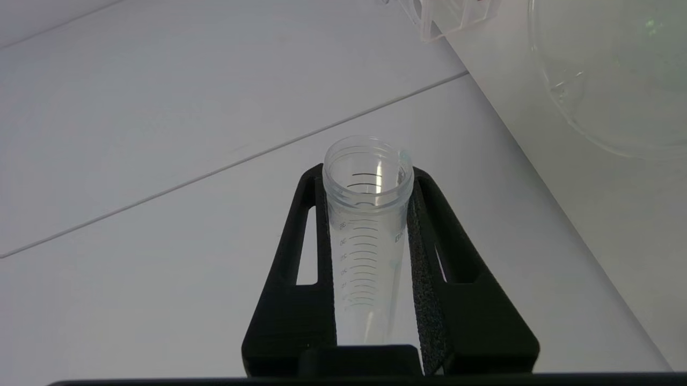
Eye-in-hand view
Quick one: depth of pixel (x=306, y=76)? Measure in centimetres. 45.4 centimetres.
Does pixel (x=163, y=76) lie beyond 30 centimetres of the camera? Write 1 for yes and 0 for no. 1
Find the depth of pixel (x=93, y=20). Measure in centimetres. 54.3 centimetres.
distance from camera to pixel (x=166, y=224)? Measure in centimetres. 41.0 centimetres.
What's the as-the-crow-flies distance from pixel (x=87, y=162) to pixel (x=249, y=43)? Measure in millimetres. 268 millimetres.
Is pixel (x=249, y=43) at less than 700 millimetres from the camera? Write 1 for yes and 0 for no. 1
